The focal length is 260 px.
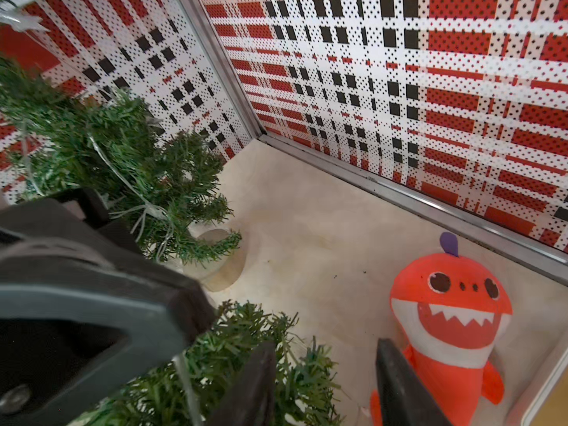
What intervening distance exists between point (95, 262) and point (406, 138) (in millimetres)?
453

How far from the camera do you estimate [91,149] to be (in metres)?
0.31

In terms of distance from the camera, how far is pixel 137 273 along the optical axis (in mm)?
81

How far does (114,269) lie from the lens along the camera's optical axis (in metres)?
0.08

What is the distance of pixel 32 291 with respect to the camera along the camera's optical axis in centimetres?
8.2

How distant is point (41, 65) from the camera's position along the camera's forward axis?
49.6 cm

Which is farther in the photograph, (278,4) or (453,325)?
(278,4)

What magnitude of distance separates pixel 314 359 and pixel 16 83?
323 mm

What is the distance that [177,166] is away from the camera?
1.073ft

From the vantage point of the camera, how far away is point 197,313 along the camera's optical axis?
0.08 meters

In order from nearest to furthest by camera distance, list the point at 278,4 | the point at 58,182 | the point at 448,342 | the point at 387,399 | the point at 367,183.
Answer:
the point at 387,399
the point at 448,342
the point at 58,182
the point at 278,4
the point at 367,183

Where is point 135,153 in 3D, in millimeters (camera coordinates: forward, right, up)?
(293, -148, 56)

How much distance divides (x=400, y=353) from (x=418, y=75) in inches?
14.20

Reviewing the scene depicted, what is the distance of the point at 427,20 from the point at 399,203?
10.67 inches

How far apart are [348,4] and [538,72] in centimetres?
23.6

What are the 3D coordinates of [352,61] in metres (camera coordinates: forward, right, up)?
(0.398, 0.109, 0.220)

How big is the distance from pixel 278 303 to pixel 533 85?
421mm

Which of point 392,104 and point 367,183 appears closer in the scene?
point 392,104

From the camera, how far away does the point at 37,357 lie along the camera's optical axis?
99mm

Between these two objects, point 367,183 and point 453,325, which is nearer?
point 453,325

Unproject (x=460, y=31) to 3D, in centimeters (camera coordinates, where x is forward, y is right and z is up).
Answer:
(26.1, 19.3, 18.5)

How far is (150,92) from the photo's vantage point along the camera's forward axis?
0.60m

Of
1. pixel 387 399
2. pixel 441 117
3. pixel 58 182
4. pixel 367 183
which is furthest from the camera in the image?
pixel 367 183
